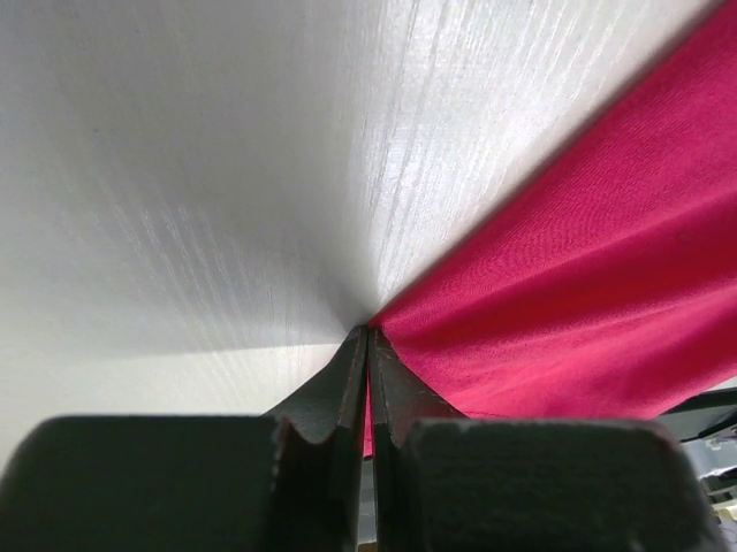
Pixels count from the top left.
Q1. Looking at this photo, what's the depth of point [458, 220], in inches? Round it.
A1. 4 inches

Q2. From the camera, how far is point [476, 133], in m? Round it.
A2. 0.08 meters

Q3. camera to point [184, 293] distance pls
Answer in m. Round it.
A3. 0.11 meters

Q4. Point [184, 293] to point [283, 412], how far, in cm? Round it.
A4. 5 centimeters

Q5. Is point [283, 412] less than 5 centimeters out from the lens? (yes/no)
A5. no

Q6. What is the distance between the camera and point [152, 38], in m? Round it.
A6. 0.06 meters

